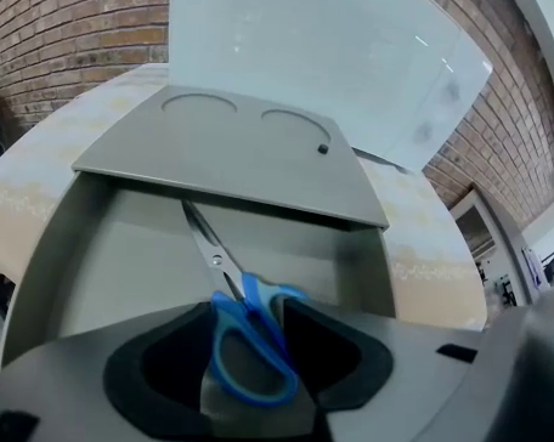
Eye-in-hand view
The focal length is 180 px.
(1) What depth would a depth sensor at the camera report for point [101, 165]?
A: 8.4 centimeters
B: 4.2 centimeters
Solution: A
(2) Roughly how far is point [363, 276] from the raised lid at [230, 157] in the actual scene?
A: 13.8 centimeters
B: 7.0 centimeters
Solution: A
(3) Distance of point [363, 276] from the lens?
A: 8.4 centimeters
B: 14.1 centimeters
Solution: B
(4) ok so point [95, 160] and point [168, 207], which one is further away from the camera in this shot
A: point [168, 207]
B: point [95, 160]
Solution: A
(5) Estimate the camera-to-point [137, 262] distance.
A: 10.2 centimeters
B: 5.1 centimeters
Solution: A
